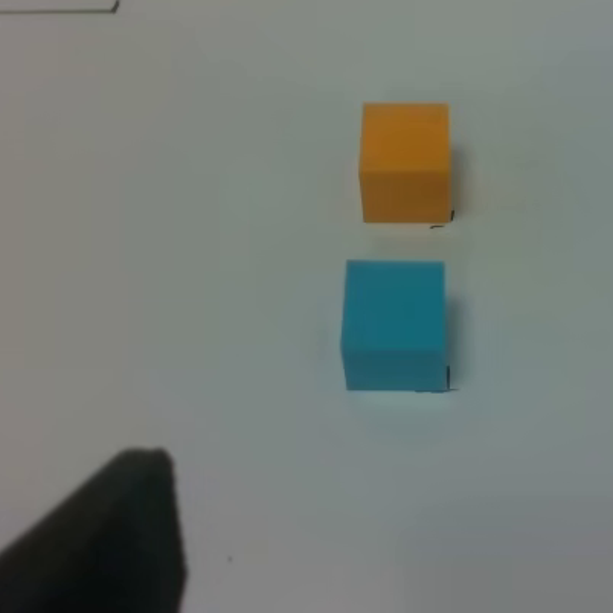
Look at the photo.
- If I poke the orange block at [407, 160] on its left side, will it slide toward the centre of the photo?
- No
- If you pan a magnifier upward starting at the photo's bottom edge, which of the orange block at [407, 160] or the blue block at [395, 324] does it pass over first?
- The blue block
